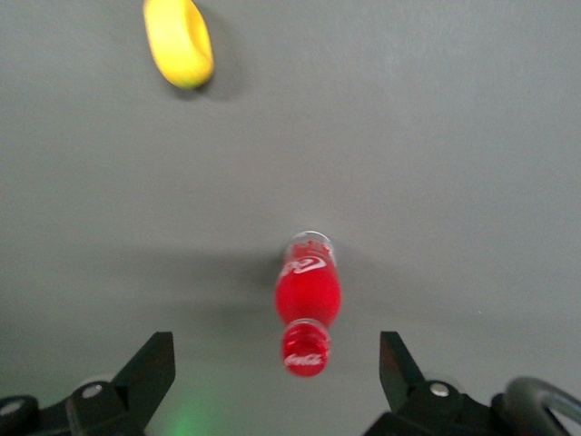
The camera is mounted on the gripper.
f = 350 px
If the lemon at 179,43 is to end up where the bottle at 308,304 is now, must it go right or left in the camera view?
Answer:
right
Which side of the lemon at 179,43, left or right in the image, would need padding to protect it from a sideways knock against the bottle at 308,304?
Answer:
right
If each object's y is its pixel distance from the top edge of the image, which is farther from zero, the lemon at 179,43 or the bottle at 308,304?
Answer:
the bottle
